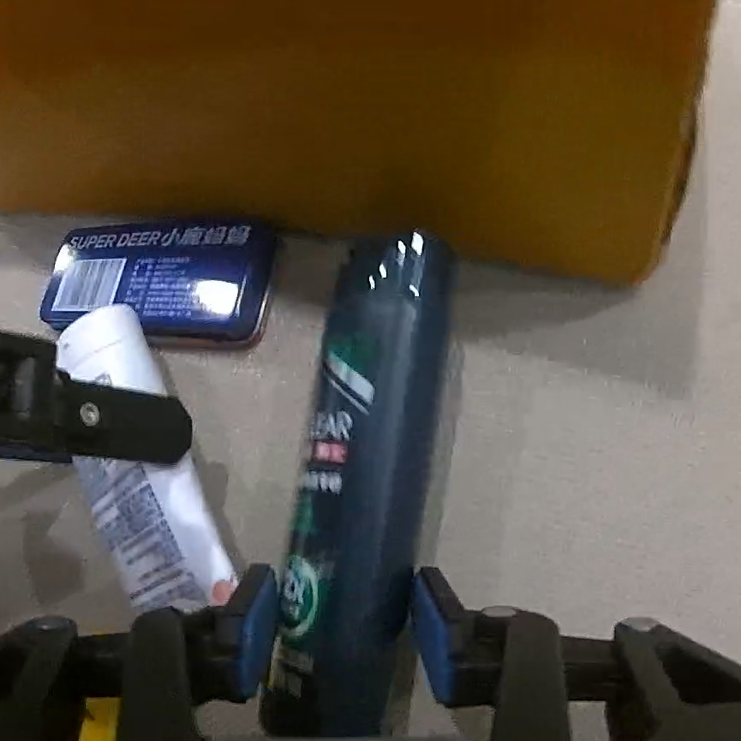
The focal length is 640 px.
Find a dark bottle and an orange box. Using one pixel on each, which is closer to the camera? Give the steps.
Dark bottle: at (381, 364), depth ~ 13.2 cm
Orange box: at (481, 70), depth ~ 11.1 cm
Comparison: 11.1 < 13.2
Answer: orange box
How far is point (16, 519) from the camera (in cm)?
19.0
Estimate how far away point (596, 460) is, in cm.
15.2
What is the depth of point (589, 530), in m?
0.147
